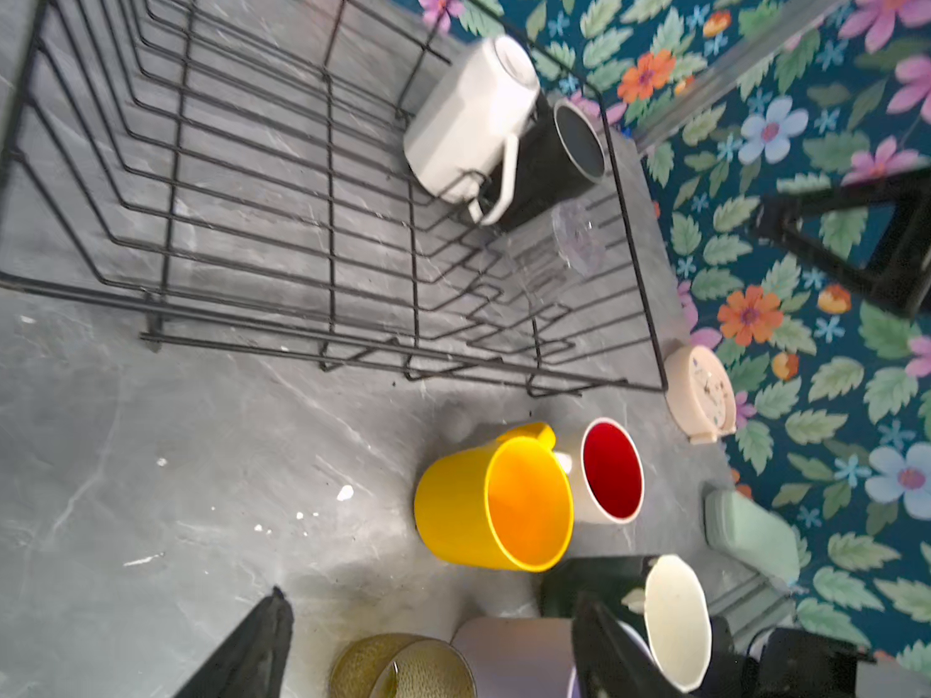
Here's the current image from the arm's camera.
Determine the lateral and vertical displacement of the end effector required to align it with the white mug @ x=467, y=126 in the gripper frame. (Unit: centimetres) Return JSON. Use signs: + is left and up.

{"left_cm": -3.4, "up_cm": 10.7}

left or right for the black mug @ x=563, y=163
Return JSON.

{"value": "right"}

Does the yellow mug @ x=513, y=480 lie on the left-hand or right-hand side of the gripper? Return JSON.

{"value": "right"}

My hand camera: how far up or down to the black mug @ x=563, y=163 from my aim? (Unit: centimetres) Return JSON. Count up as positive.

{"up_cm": 8.1}

